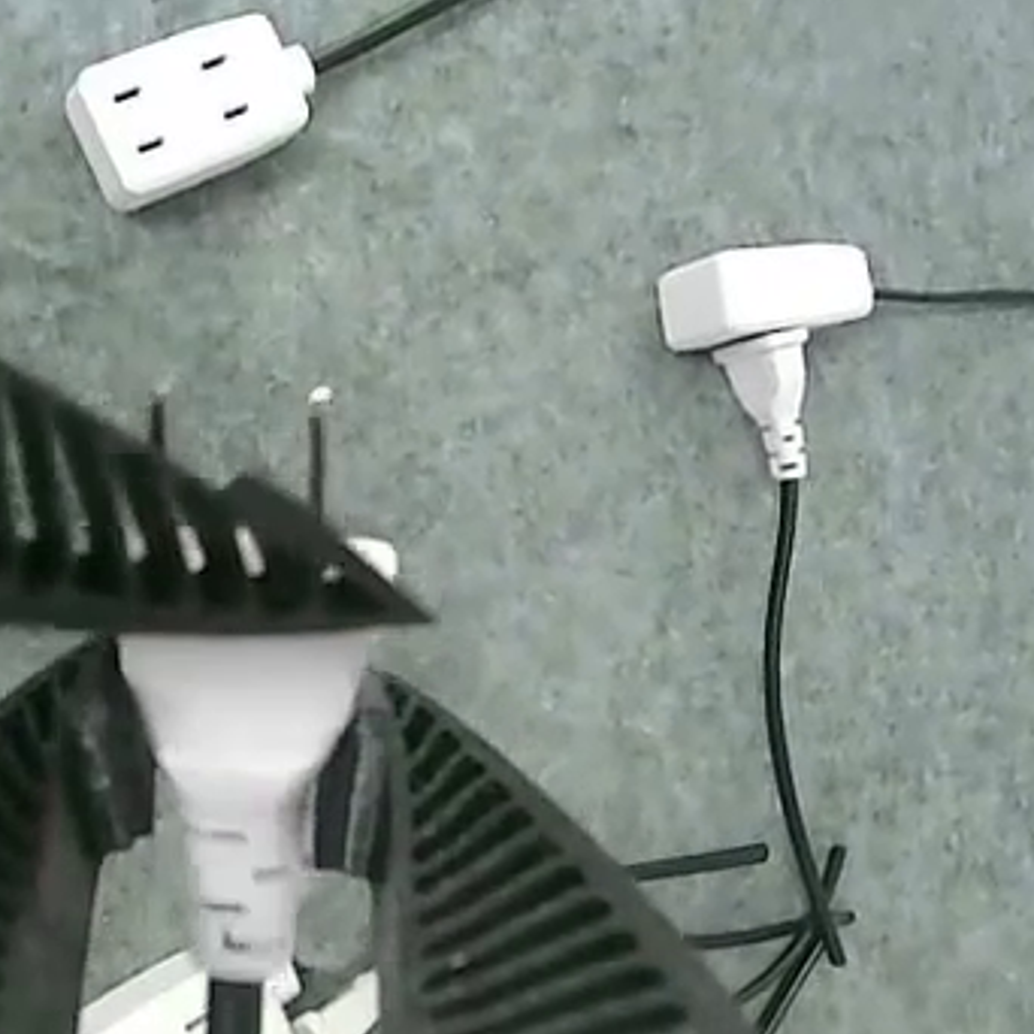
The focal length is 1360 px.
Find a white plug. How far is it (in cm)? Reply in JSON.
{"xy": [198, 101], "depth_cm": 30.2}
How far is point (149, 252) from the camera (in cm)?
31.6
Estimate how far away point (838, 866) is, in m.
0.365
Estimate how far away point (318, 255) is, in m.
0.330
